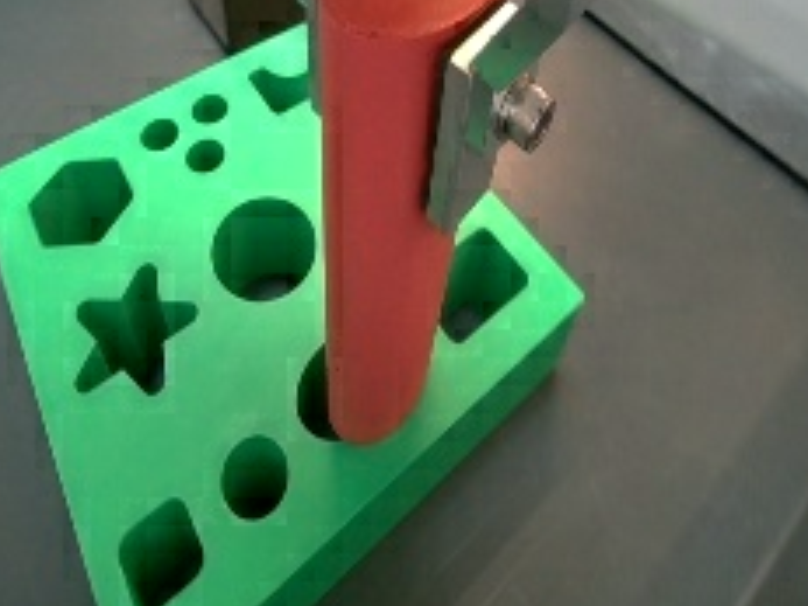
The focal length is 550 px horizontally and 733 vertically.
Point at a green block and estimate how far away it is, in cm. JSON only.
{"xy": [162, 260], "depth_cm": 27.2}
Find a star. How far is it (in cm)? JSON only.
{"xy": [131, 334], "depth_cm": 27.4}
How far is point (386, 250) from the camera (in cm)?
16.1
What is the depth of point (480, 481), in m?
0.274
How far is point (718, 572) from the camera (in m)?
0.256
